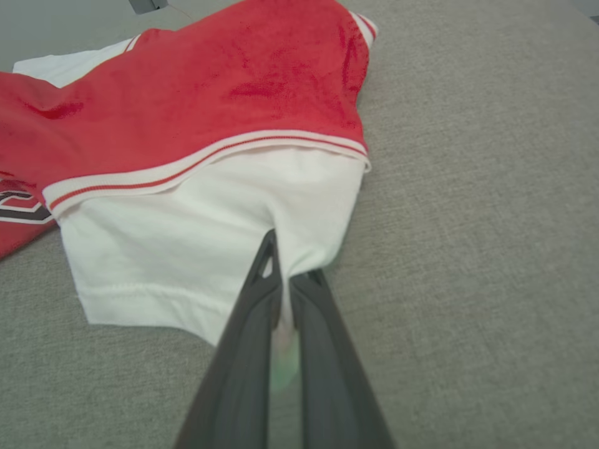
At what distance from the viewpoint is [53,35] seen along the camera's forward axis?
51.7 centimetres

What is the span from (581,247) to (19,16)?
803 mm

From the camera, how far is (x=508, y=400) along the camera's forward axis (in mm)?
118

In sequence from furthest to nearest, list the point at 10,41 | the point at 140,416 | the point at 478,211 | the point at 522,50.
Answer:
the point at 10,41 → the point at 522,50 → the point at 478,211 → the point at 140,416

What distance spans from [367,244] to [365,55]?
0.11 meters

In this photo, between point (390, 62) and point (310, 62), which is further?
point (390, 62)

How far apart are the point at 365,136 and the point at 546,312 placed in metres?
0.12

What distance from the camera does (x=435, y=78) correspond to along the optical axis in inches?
7.58

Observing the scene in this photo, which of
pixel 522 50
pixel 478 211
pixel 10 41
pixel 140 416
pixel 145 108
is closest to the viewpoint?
pixel 140 416

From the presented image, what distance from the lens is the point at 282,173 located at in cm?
14.7

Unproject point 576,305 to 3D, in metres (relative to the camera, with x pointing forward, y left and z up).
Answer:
(0.130, -0.118, -0.034)

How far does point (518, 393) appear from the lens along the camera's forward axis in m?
0.12

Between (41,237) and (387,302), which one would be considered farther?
(41,237)

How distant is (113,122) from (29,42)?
23.32 inches

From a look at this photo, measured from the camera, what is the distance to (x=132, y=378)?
0.423ft

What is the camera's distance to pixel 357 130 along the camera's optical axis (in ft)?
0.53

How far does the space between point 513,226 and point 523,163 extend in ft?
0.13

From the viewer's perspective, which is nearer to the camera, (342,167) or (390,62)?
(342,167)

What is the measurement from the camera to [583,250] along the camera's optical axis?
5.48 inches

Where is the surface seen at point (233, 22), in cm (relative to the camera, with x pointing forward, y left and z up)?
(16.9, 3.7, 11.5)

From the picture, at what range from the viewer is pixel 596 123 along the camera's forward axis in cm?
17.0

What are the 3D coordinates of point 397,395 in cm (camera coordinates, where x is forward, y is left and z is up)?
(12.1, -3.9, -6.7)

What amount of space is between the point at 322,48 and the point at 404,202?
97mm
